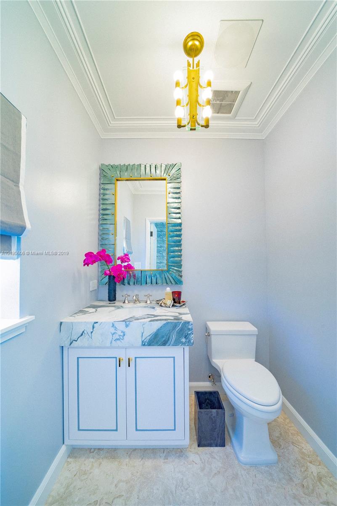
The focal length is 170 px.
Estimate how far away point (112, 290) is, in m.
1.548
